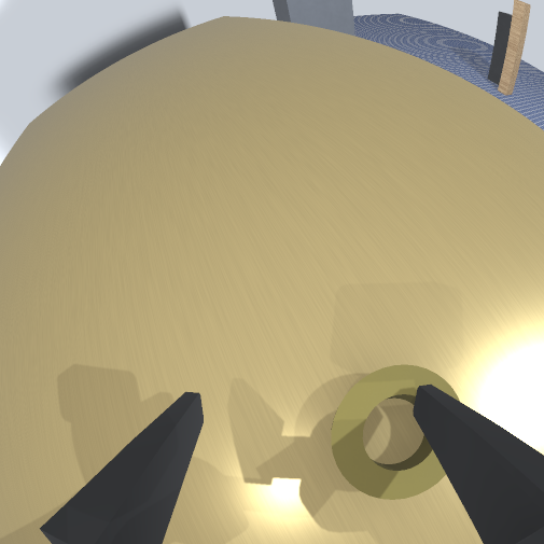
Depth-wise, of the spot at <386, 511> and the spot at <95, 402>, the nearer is the spot at <386, 511>.
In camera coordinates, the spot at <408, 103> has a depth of 23.1 centimeters.
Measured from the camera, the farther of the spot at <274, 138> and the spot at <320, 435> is the spot at <274, 138>.
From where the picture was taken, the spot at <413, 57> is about 30.3 centimeters away.
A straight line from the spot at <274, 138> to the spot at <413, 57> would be 30.2 centimeters long.
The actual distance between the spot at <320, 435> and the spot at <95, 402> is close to 13.7 centimeters.
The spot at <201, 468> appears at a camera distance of 11.4 centimeters.
